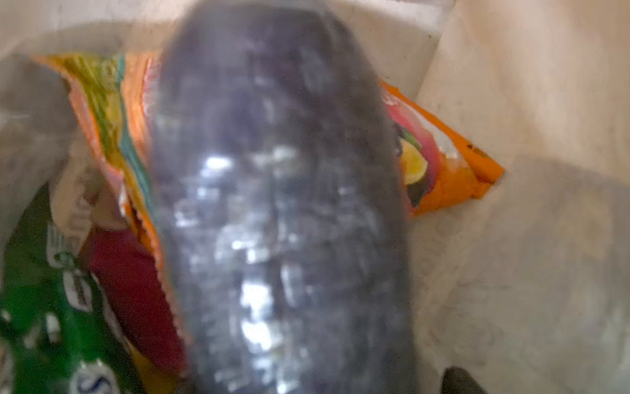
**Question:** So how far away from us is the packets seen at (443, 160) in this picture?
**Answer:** From where the picture was taken, the packets seen at (443, 160) is about 13.7cm away.

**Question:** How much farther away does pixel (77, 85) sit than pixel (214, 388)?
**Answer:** The depth of pixel (77, 85) exceeds that of pixel (214, 388) by 4.0cm.

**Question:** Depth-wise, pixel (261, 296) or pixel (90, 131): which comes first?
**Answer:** Of the two, pixel (261, 296) and pixel (90, 131), the one nearest the camera is pixel (261, 296).

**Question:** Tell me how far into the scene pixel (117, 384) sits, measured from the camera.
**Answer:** The camera sees pixel (117, 384) at a depth of 10.3cm.

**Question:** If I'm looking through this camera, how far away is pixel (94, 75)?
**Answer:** Relative to the camera, pixel (94, 75) sits at a depth of 11.1cm.

